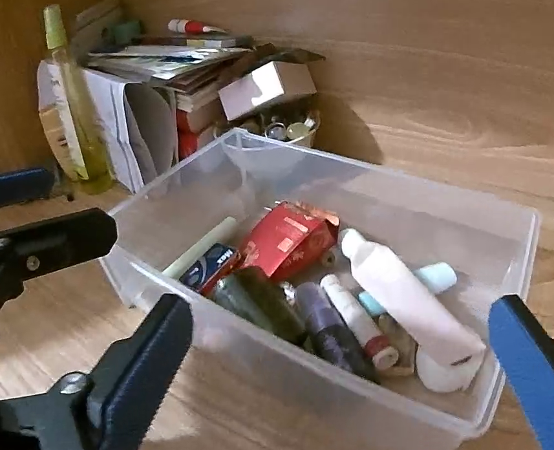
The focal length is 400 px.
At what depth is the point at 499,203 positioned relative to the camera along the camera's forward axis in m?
0.23

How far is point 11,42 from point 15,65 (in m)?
0.03

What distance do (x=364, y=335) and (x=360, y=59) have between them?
274 mm

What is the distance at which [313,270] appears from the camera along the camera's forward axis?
1.000 feet

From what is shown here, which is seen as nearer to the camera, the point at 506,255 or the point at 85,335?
the point at 506,255

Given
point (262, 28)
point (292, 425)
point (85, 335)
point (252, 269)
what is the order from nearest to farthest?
1. point (292, 425)
2. point (252, 269)
3. point (85, 335)
4. point (262, 28)

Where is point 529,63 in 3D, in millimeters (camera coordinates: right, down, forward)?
(219, -141, 277)

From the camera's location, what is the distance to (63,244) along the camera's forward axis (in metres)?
0.13

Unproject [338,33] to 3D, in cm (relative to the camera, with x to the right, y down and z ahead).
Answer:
(5.7, -19.1, 36.4)

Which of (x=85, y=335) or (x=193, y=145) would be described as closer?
(x=85, y=335)

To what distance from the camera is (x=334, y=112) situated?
1.367 ft

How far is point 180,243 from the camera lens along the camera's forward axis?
0.32 metres

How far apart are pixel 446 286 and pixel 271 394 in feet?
0.47

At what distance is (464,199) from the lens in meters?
0.25

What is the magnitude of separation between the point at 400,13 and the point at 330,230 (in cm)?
21.2

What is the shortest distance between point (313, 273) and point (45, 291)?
0.801 ft

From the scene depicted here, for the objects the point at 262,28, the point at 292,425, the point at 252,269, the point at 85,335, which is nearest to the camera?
the point at 292,425

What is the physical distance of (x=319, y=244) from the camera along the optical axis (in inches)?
11.66

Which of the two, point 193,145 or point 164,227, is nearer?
point 164,227

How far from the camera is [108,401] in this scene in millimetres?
74

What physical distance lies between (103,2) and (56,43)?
0.525 ft

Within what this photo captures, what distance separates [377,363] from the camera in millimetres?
211

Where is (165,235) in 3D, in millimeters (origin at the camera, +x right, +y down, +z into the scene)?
(-88, 9, 306)
